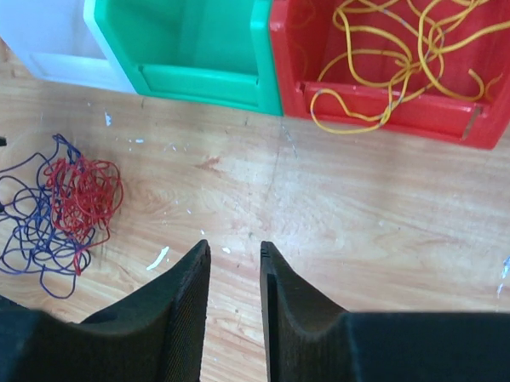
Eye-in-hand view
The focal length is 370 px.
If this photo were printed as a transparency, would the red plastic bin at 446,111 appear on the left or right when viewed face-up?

right

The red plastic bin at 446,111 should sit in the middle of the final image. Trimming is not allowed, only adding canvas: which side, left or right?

right

